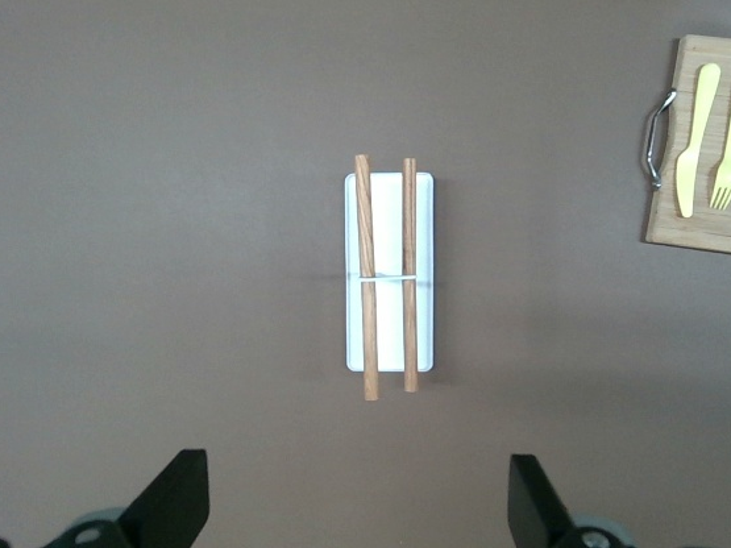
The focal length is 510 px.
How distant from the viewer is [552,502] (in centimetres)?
11.8

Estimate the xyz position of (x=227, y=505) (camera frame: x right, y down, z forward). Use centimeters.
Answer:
(-17.9, 30.0, 65.9)

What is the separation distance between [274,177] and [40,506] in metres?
0.535

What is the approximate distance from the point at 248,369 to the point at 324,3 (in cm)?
45.7

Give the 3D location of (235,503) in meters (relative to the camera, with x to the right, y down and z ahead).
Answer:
(-0.169, 0.298, 0.658)

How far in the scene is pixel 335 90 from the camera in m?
0.625

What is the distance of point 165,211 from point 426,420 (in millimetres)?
418

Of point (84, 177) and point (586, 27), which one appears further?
point (84, 177)

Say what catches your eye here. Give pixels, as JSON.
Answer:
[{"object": "flat white tray", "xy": [391, 272]}]

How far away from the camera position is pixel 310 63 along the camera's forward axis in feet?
2.053

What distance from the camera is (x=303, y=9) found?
2.047 ft

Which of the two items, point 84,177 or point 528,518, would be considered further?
point 84,177

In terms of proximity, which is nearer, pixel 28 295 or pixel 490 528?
pixel 490 528

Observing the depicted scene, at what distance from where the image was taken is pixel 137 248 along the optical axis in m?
0.656

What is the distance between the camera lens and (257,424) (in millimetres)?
651

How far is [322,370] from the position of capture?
25.22 inches

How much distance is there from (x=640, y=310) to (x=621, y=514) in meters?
0.259

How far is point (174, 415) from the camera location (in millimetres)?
661
